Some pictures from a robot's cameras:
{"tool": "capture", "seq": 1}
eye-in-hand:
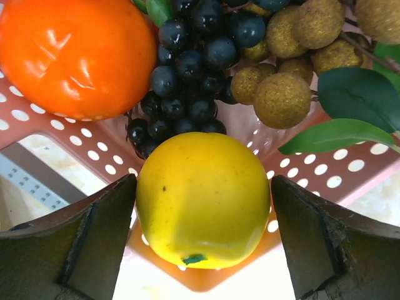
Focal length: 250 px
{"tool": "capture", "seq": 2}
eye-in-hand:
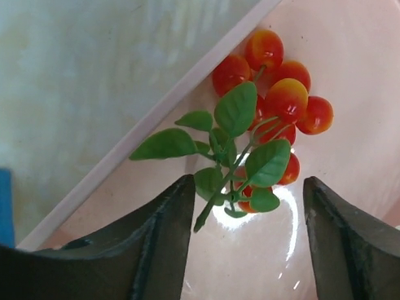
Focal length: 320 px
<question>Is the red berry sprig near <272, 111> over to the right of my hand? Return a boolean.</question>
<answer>True</answer>
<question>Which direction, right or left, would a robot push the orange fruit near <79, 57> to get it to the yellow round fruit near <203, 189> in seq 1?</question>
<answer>Right.</answer>
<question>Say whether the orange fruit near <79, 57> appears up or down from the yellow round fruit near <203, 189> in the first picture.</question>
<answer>Up.</answer>
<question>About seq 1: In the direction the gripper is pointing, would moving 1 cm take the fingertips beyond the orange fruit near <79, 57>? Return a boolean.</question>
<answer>False</answer>
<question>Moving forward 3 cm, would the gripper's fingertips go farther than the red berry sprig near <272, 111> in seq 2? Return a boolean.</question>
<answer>False</answer>
